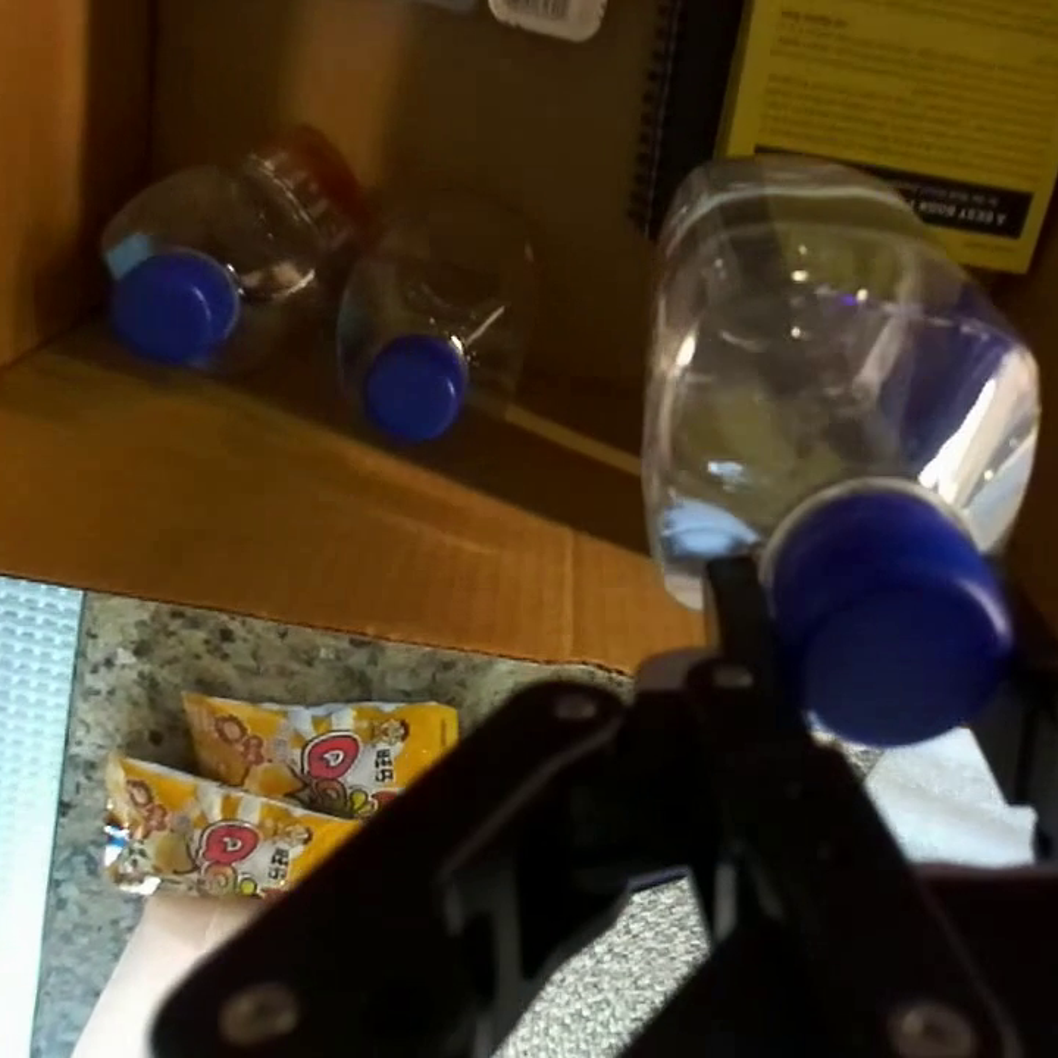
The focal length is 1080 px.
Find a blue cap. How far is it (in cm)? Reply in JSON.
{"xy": [882, 578], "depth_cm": 13.8}
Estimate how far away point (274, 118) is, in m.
0.453
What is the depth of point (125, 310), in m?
0.307
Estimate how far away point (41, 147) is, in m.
0.341
